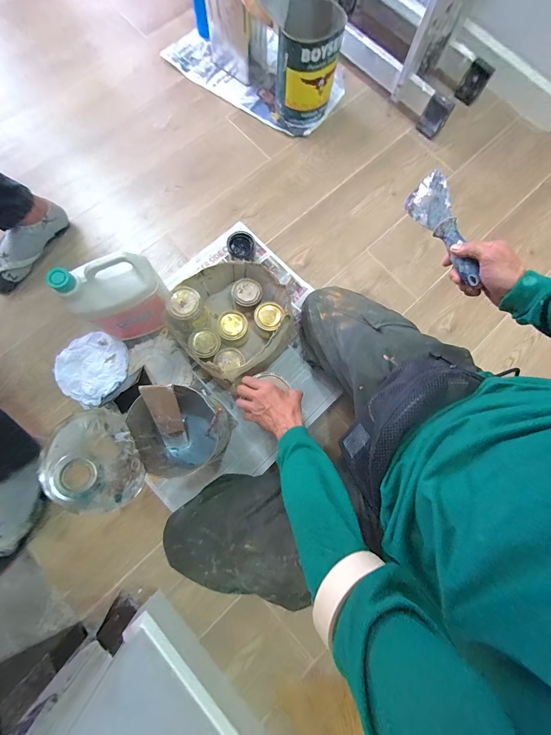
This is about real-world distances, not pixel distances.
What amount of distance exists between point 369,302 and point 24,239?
0.84 metres

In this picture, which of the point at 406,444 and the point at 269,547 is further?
the point at 269,547

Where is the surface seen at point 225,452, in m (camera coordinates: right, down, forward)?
(-0.122, 0.207, 0.702)

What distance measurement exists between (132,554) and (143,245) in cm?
79.8

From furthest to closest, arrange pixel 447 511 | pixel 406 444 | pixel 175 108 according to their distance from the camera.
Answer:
pixel 175 108
pixel 406 444
pixel 447 511

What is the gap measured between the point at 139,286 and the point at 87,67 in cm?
92.7

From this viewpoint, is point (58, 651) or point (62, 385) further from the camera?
point (62, 385)

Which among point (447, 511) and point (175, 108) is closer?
point (447, 511)

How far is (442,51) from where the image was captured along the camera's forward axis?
35.13 inches

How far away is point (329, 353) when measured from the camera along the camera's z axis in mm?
615

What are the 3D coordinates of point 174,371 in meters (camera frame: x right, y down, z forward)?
(-0.255, 0.010, 0.725)

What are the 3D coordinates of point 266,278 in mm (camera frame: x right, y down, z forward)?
(-22, -220, 713)

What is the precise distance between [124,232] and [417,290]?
0.86 metres

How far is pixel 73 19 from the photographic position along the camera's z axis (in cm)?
105.2

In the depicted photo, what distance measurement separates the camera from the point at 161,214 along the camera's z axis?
0.84 m

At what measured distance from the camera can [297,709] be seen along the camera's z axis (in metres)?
0.58

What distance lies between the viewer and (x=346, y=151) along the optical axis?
2.919 ft

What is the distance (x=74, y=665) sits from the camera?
46.1 cm

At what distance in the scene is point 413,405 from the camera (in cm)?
38.0

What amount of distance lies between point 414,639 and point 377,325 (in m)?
0.42

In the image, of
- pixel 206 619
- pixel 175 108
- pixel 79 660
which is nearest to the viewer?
pixel 79 660

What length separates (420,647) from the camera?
8.14 inches

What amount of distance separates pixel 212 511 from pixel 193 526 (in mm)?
38
